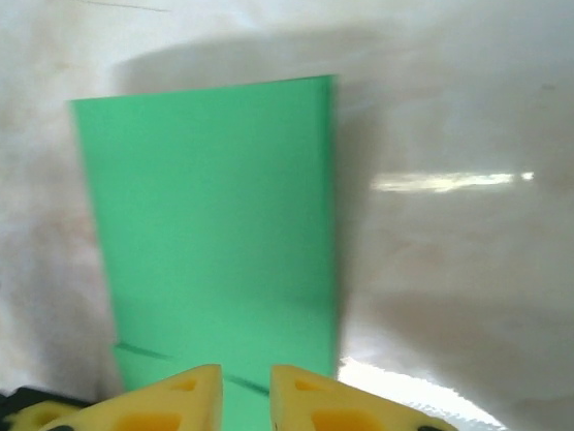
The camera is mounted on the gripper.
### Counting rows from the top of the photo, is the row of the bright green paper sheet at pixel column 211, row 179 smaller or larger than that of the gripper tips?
smaller

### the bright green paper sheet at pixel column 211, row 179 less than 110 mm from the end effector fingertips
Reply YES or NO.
YES

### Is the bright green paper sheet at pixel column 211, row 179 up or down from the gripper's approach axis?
up

